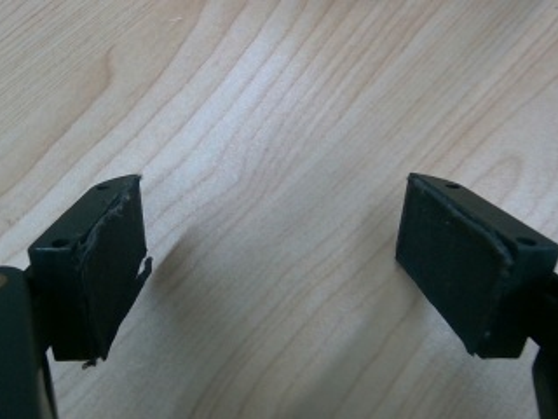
How far is the surface at (x=518, y=168) from me, looking through this camera, in centimetres?
11.5 centimeters
closer to camera: the surface at (x=88, y=233) or the surface at (x=222, y=329)?
the surface at (x=88, y=233)
What's the distance to the surface at (x=438, y=337) from the camera position, in centimetres?
9.9 centimeters
Distance between the surface at (x=164, y=276) and the surface at (x=518, y=168) please
In centimetres, please.
10.7 centimeters
Where along the depth axis is the surface at (x=164, y=276), counting from the camera, in centimetres?
10.5 centimeters
Could you work out the distance between the surface at (x=438, y=337) and the surface at (x=222, y=329), in centimetres?
5.5 centimeters
Judging from the image, how far is the surface at (x=187, y=243) from the surface at (x=290, y=231), in centimetres?
3.0 centimeters
If I'm looking through this camera, how far away is the surface at (x=187, y=243), in centimetres?
10.9 centimeters
